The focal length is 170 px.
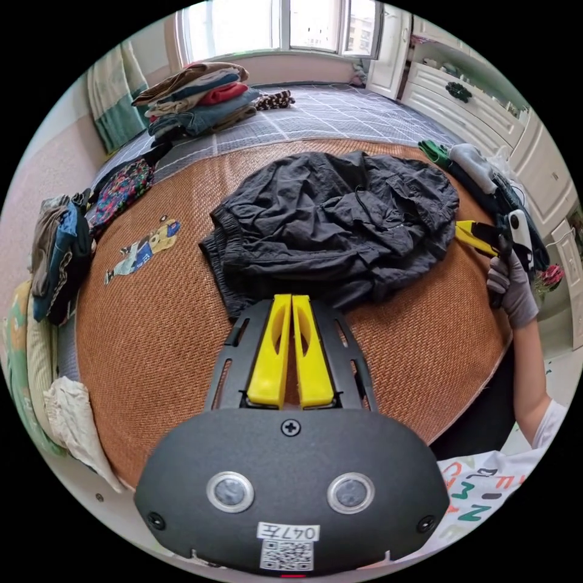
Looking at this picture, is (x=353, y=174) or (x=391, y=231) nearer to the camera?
(x=391, y=231)

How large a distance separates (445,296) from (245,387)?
1.061ft

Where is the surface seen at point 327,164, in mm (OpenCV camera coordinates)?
(63, -247, 264)

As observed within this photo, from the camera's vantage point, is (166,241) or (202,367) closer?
(202,367)

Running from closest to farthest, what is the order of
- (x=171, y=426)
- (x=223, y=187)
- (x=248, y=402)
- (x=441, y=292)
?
(x=248, y=402) < (x=171, y=426) < (x=441, y=292) < (x=223, y=187)

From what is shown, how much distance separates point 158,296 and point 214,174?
29.2cm

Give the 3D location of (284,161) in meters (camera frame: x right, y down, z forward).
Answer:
(-0.018, -0.251, 0.264)

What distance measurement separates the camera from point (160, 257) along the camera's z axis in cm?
23.4

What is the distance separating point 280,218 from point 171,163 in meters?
0.486

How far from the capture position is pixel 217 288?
0.214 m

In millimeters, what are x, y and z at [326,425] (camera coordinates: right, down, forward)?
(11, 43, 46)

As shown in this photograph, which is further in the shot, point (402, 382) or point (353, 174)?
point (353, 174)

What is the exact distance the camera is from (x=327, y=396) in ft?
0.202

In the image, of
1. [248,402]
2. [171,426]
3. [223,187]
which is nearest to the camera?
[248,402]

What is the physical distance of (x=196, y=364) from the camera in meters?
0.179

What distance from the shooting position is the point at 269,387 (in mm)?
65

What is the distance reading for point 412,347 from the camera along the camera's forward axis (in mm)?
195

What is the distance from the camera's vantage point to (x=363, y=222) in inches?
8.52

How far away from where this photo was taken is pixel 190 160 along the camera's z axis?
33.4 centimetres

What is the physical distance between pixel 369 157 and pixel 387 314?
350 millimetres

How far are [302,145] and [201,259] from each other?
416 mm

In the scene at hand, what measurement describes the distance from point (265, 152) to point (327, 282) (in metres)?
0.391

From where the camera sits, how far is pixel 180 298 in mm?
209
